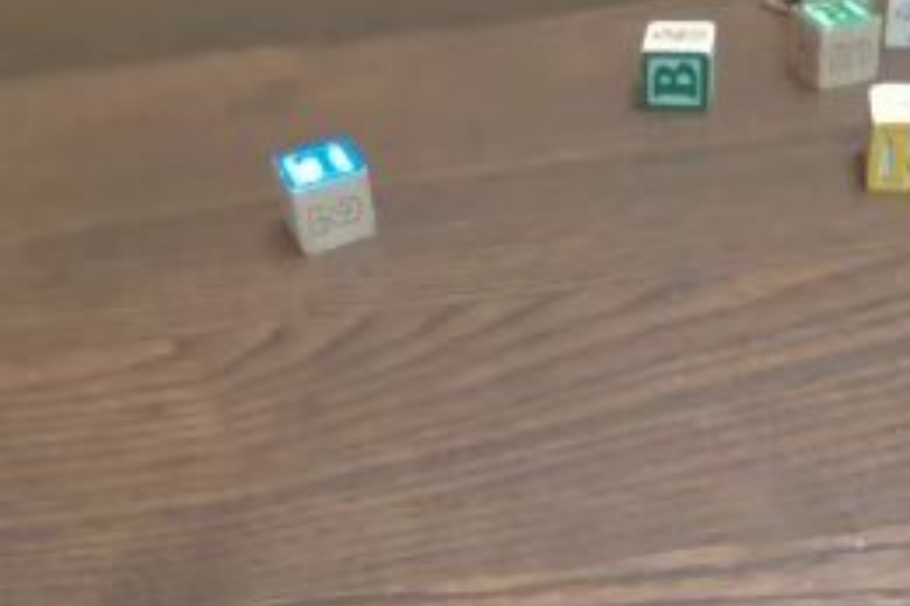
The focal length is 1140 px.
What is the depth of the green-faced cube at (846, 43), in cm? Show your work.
Actual size ≈ 3.8 cm
Edge pixels: (792, 43), (880, 43)
Apparent size = 880 − 792 = 88 px
Distance = focal length × actual size ÷ apparent size = 1140 × 3.8 ÷ 88 = 49.2 cm
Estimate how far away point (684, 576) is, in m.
0.295
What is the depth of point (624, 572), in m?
0.297
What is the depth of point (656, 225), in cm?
43.5
